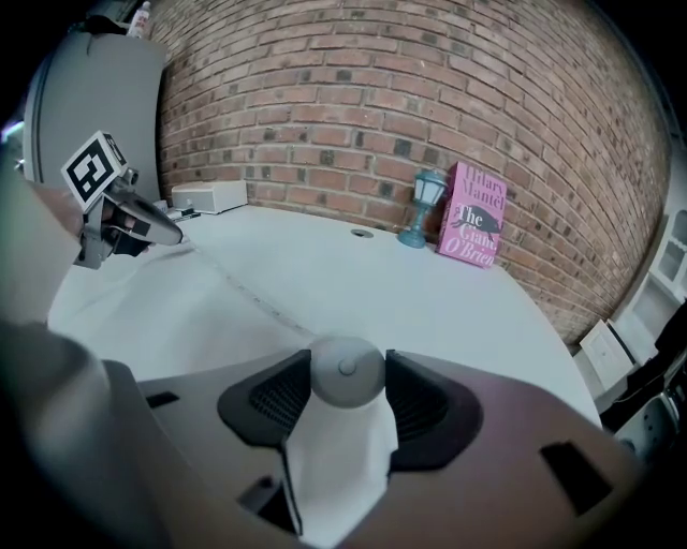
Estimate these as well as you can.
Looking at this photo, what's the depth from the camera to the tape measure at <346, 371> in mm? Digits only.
89
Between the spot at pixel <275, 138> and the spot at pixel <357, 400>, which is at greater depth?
spot at pixel <275, 138>
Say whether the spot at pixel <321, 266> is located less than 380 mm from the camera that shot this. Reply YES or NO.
YES
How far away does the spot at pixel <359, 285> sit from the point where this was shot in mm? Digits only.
224
